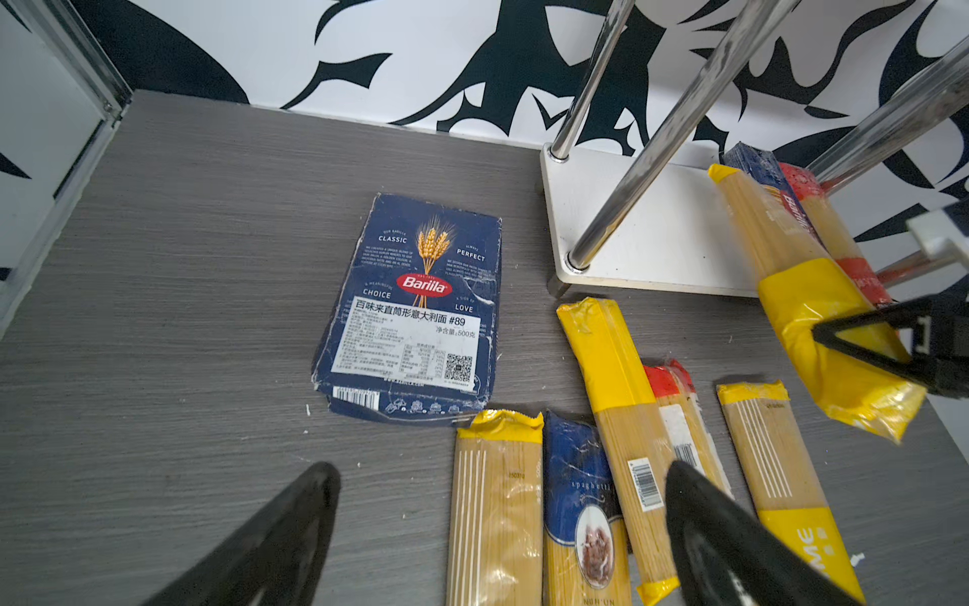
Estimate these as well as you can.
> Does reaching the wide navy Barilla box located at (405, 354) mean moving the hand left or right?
That's left.
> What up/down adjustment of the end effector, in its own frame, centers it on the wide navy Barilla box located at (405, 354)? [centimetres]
It's 8.8 cm down in the gripper's frame.
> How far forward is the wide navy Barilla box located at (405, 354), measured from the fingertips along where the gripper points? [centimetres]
17.5 cm more.
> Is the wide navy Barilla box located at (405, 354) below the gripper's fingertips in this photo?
No.
